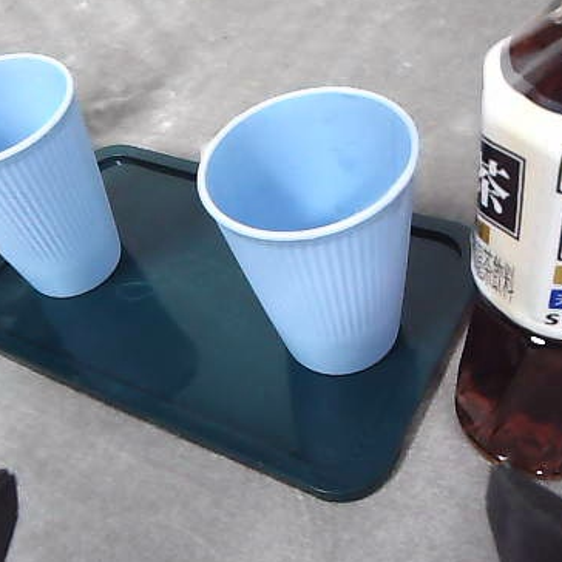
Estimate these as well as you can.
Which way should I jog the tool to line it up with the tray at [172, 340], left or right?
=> left
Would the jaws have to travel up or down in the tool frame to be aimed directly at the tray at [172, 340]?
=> down
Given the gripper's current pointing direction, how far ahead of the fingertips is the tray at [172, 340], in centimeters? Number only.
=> 22.7
